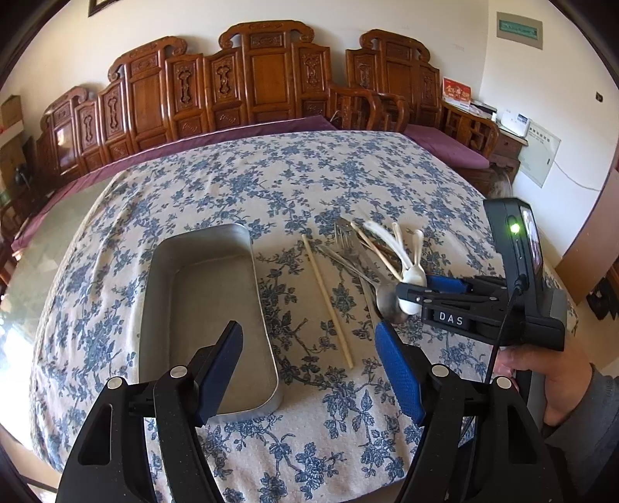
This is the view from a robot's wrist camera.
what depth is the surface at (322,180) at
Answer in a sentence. It's 442 millimetres away.
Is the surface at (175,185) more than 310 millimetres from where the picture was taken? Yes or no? yes
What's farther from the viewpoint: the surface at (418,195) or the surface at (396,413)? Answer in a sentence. I'd go with the surface at (418,195).
